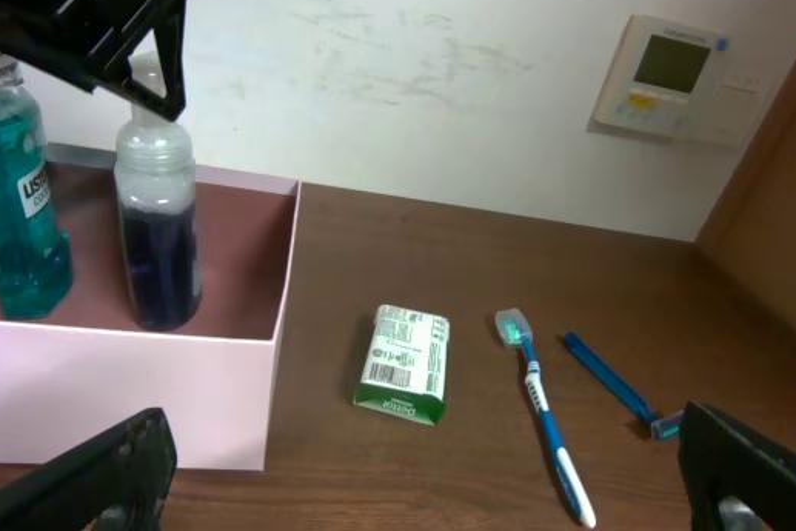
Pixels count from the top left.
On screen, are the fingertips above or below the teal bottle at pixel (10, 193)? Below.
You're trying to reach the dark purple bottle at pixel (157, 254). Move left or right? Left.
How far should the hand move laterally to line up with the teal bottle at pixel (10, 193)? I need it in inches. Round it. Left: 9 inches.
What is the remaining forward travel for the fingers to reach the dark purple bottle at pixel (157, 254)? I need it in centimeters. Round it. 21 centimeters.
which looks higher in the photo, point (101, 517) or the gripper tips The gripper tips.
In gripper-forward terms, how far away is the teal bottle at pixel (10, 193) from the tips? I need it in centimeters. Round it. 19 centimeters.
